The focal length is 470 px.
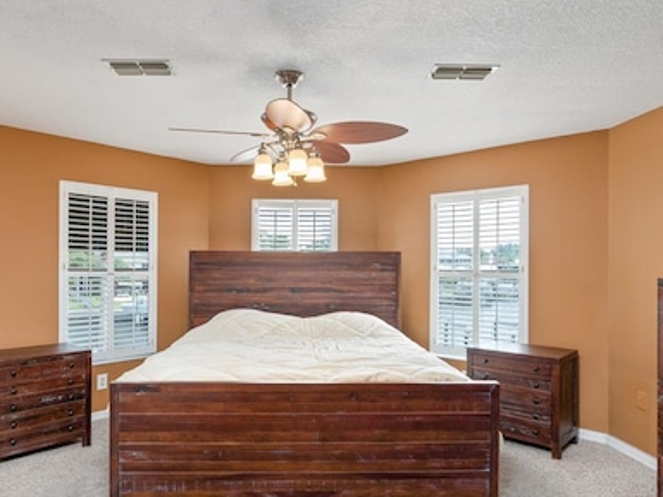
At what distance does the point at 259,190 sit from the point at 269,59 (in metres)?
2.71

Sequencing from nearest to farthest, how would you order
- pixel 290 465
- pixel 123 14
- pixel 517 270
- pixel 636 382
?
pixel 123 14 → pixel 290 465 → pixel 636 382 → pixel 517 270

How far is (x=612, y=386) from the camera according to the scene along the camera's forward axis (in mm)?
3941

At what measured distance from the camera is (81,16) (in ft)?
6.78

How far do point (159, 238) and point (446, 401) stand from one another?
3.37 m

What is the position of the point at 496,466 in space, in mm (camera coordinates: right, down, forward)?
(902, 1217, 2618)

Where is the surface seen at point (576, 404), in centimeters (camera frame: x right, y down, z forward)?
(202, 132, 402)

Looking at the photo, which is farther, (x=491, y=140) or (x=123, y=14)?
(x=491, y=140)

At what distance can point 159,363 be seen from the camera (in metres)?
2.86

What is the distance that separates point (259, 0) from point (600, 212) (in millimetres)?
3383

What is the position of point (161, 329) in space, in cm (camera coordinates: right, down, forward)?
(-180, 85, 471)

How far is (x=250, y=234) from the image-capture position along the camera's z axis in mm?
5182

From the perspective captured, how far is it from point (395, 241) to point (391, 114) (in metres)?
1.91

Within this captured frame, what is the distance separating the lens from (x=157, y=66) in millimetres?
2605

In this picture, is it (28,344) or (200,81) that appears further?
(28,344)

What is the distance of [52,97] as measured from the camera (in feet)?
10.1

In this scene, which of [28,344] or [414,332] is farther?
[414,332]

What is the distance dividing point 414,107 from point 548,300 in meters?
2.17

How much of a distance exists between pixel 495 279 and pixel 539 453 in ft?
5.16

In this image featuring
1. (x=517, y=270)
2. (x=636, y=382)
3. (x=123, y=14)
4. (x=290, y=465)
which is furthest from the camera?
(x=517, y=270)

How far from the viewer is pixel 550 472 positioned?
11.0 ft

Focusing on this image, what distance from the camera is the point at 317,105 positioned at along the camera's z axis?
3.35m

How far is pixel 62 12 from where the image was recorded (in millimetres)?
2033
